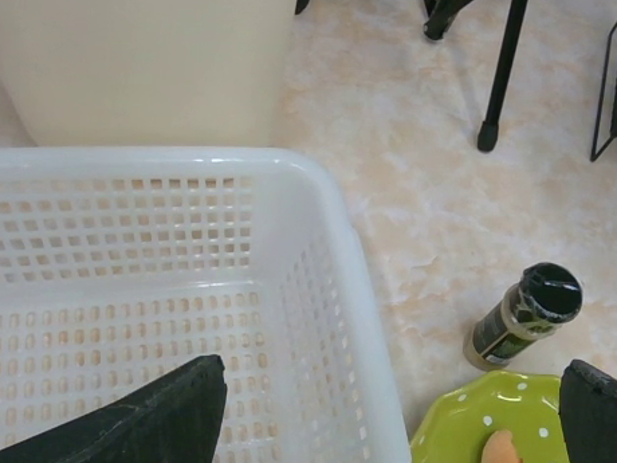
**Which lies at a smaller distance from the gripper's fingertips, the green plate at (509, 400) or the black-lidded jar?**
the black-lidded jar

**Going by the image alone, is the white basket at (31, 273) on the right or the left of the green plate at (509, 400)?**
left

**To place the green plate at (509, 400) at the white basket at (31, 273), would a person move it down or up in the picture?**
up

